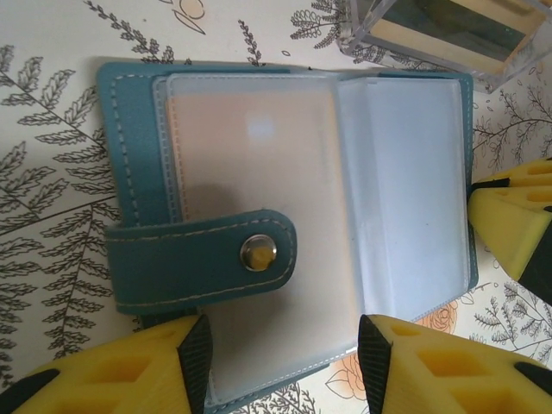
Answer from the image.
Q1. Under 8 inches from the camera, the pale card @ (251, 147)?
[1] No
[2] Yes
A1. 2

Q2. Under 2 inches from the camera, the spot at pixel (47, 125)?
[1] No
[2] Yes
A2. 1

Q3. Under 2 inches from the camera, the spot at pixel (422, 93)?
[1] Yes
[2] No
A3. 2

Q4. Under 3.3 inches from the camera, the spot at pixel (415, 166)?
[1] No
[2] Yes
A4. 1

